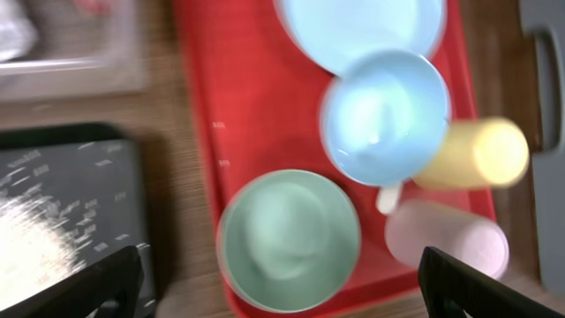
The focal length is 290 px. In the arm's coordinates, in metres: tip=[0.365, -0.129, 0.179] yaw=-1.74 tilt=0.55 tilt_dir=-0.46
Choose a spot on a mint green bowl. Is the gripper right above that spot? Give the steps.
Mint green bowl: at (289, 238)
Where the gripper would land: (249, 208)
Offset right in the image ≈ 0.041 m
Offset up in the image ≈ -0.032 m
Image right, in the arm's axes = (cos(yaw), sin(yaw)) = (cos(-1.74), sin(-1.74)) = (-0.168, -0.986)
Image up, in the arm's axes = (-sin(yaw), cos(yaw)) = (0.986, -0.168)
Move = offset right × image right + offset up × image up = 0.041 × (-0.168, -0.986) + (-0.032) × (0.986, -0.168) = (-0.038, -0.035) m
Target = tip + move = (0.365, -0.129) + (-0.038, -0.035) = (0.327, -0.164) m
Length of the move = √((-0.038)² + (-0.035)²) = 0.052 m
Lined up (within 0.02 m)? 0.052 ≥ 0.02, so no
